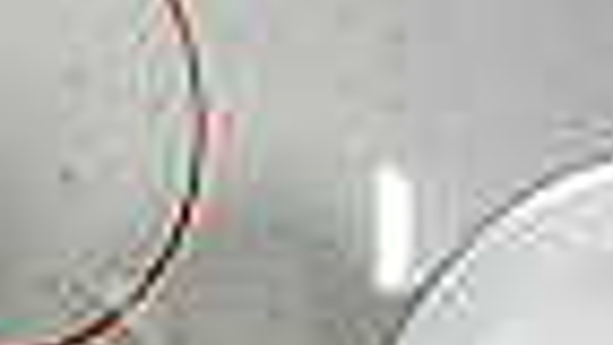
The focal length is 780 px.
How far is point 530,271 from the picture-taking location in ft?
0.40

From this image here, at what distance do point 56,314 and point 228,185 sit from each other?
0.222 ft

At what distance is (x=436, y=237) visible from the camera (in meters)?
0.30

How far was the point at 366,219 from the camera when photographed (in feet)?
0.90

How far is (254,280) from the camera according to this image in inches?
9.04

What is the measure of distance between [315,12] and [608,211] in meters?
0.16

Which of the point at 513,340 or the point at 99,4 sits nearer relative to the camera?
the point at 513,340

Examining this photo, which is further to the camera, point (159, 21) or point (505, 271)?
point (159, 21)

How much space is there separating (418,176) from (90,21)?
0.15 m

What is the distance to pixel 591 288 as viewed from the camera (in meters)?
0.14

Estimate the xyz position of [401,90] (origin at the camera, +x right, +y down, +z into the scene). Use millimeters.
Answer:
(33, -29, 296)

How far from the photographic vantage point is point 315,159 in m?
0.26

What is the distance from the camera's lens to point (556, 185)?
0.394ft

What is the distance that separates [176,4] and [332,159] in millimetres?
76

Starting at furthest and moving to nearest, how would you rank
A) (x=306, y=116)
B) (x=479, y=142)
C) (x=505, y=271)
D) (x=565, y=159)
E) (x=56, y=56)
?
(x=565, y=159) > (x=479, y=142) > (x=306, y=116) > (x=56, y=56) > (x=505, y=271)

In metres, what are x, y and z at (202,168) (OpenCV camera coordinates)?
(-0.029, -0.001, 0.219)

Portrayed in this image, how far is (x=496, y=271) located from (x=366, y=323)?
155 millimetres

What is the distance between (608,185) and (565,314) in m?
0.03

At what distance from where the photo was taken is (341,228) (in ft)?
0.86

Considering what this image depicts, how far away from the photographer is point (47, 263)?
17.8 centimetres

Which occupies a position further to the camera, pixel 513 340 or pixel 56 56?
pixel 56 56

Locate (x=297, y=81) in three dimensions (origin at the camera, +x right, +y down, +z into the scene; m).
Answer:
(-0.004, -0.028, 0.253)

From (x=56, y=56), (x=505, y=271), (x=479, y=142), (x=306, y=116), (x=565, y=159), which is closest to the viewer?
(x=505, y=271)
